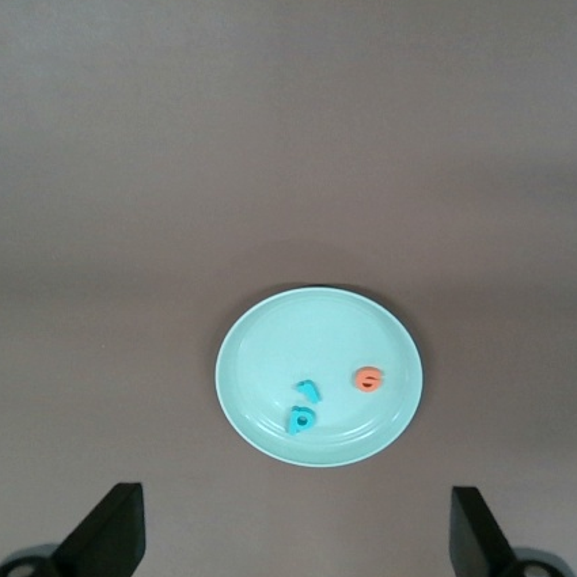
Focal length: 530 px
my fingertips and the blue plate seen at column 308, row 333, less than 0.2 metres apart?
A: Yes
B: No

B: No

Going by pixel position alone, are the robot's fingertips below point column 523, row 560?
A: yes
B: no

B: no

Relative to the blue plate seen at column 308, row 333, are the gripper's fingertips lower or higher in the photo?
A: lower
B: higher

A: lower

